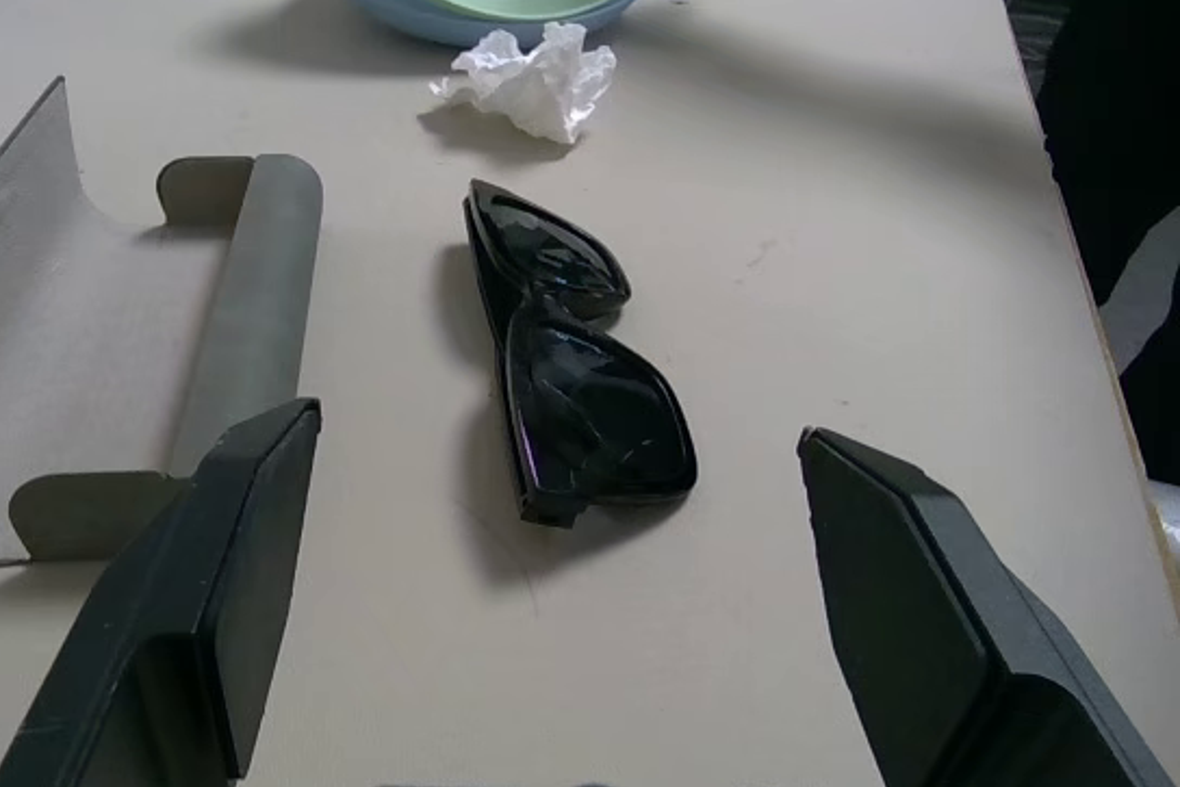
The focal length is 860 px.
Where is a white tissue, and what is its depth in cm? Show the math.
Location: (545, 87)
Endpoints: (472, 50), (599, 95)
Size in pixels = sqrt((599 - 472)**2 + (95 - 50)**2) = 135 px
Physical size ~ 5.9 cm
Depth = focal length * physical size / size in pixels = 860 * 5.9 / 135 = 37.6 cm
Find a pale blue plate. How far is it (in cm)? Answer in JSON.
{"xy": [391, 1], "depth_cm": 43.8}
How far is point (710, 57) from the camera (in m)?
0.454
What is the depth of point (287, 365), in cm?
23.3
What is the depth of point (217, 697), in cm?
8.3
